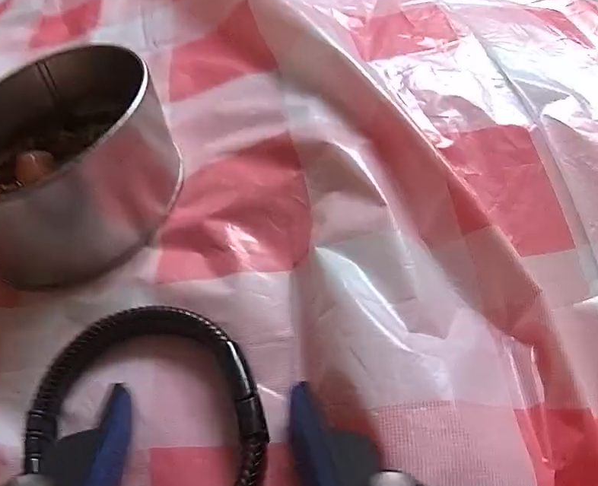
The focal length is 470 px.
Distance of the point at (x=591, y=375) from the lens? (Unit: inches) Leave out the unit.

4.5

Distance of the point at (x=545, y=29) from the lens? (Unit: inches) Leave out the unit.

8.4

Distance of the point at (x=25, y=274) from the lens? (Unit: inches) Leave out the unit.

6.0

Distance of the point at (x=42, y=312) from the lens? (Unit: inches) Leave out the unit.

5.9

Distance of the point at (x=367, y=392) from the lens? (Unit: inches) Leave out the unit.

4.0

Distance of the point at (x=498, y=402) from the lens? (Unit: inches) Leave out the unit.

4.1

